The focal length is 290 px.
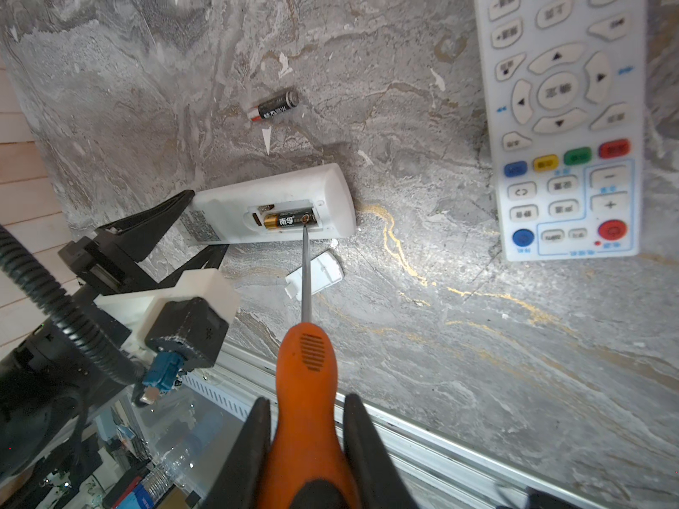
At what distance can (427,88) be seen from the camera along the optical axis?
0.533 feet

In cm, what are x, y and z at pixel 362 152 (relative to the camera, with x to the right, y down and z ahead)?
(1.4, -6.4, 19.1)

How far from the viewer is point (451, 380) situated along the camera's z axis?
22.2cm

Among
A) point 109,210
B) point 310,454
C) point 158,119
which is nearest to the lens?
point 310,454

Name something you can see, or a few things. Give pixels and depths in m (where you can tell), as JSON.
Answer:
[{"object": "small white battery cover", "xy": [315, 272]}, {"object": "orange-handled screwdriver", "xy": [307, 352]}, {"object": "seated battery", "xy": [289, 219], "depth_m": 0.206}]

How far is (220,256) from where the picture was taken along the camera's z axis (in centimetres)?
25.0

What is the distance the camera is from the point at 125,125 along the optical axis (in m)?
0.30

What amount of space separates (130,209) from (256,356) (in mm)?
257

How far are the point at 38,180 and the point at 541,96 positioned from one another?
2.620 ft

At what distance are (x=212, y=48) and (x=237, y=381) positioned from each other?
14.16 inches

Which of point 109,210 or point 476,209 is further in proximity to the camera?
point 109,210

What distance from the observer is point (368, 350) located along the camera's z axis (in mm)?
249

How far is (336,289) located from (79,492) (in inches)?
55.51

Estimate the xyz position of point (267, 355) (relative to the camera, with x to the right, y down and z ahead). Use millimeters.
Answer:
(-86, 109, 322)

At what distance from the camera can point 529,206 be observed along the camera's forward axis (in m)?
0.15

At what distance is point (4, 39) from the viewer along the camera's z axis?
14.61 inches

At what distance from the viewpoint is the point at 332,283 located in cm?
23.8

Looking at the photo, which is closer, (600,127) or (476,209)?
(600,127)
